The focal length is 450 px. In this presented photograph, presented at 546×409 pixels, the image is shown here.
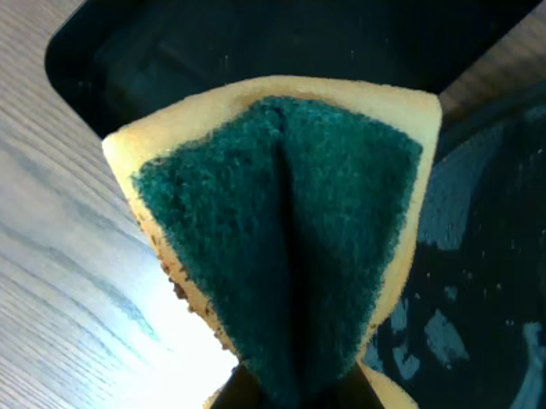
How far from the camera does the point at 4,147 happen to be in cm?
33.6

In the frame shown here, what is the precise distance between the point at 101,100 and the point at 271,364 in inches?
11.50

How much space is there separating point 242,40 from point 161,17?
59 millimetres

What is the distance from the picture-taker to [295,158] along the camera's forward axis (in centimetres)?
6.9

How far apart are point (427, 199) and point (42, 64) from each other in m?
0.288

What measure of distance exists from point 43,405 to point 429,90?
0.369m

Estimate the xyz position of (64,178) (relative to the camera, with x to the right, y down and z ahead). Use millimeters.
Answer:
(-151, -19, 333)

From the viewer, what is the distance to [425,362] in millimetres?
311

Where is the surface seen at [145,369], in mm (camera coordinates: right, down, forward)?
(-94, 123, 340)

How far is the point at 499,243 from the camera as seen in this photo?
0.296 m

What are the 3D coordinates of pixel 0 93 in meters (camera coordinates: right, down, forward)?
(-0.197, -0.081, 0.332)

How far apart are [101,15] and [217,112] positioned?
0.260 m

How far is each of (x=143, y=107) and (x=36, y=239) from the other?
0.422 feet

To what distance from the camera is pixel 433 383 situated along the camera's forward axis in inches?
12.27

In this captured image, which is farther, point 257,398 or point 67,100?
point 67,100

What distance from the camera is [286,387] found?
0.225ft

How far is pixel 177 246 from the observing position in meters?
0.062

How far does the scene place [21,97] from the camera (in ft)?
1.085

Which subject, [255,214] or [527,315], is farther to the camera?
[527,315]

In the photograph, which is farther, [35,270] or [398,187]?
[35,270]

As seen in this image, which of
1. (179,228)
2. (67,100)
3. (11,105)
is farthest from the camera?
(11,105)

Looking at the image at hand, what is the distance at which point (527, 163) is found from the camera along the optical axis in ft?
0.946

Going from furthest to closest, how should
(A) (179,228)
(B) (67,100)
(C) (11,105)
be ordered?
(C) (11,105), (B) (67,100), (A) (179,228)
